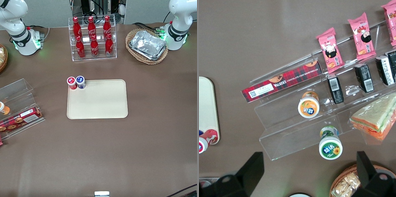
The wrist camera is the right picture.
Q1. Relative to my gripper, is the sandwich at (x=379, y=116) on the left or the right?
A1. Right.

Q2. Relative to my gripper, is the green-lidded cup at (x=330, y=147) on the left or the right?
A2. Right.

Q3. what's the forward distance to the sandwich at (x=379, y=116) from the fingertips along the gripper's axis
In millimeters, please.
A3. 191 mm.

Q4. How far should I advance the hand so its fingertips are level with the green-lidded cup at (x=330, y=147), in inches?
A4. 8.1 in.

